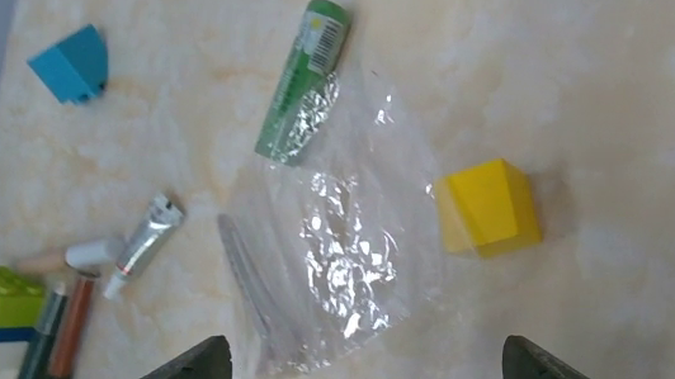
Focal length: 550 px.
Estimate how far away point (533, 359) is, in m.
0.12
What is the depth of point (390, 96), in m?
0.22
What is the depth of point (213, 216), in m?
0.27
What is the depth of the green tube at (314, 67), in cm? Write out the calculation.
Real size: about 6.9 cm
Opposite edges: (280, 161), (337, 5)
Size in the image = sqrt((337 - 280)^2 + (161 - 5)^2) = 166 px
Depth = focal length * real size / size in the image = 550 * 6.9 / 166 = 22.9 cm
